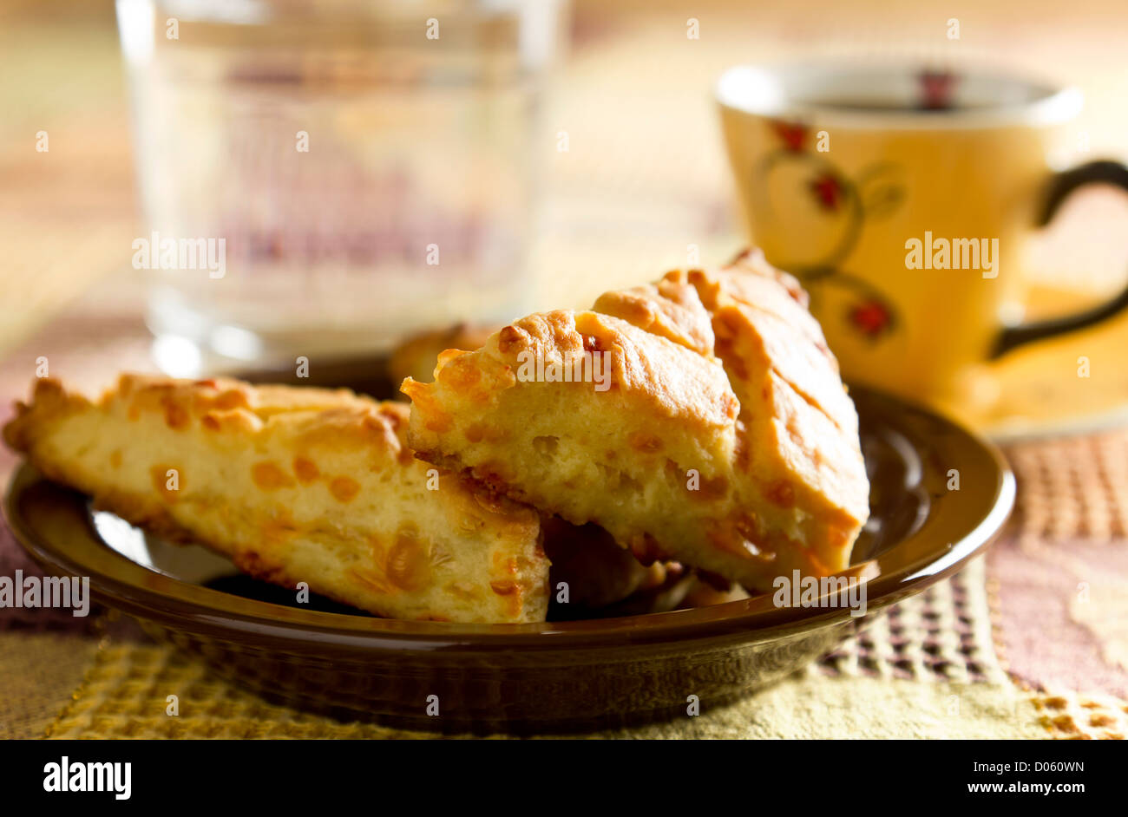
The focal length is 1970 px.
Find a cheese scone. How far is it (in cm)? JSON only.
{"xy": [666, 424], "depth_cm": 34.2}
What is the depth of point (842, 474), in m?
0.364
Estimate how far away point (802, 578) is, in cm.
35.7
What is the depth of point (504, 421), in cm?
33.7
